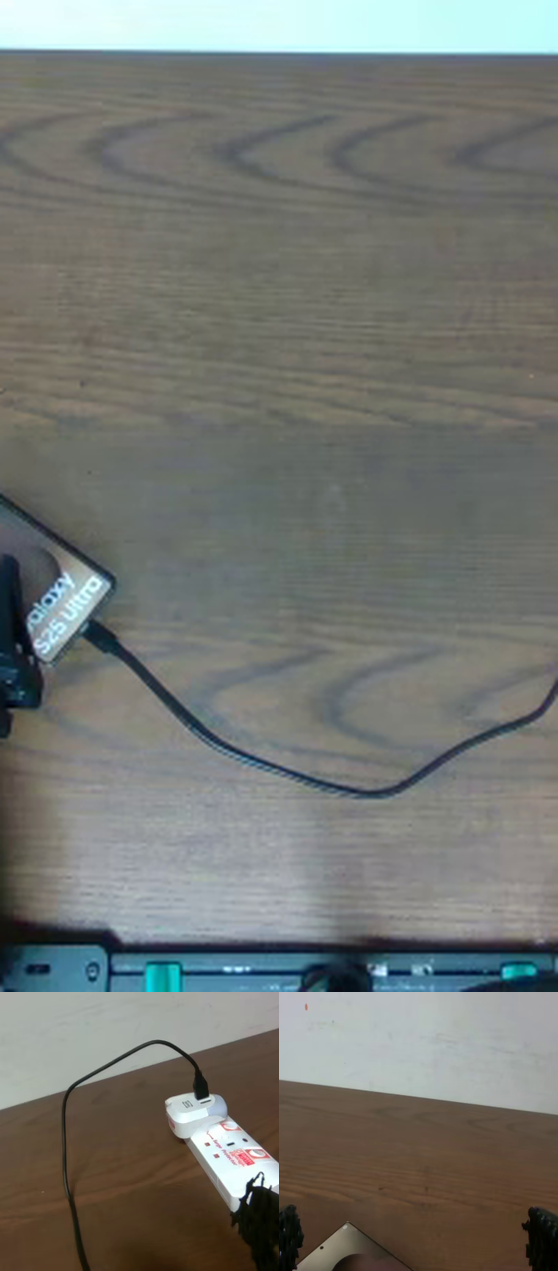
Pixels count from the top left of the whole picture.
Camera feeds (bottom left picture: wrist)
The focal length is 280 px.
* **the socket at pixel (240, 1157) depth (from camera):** 295 millimeters.
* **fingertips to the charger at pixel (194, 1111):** 268 millimeters.
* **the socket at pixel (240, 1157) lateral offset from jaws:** Right 148 millimeters.
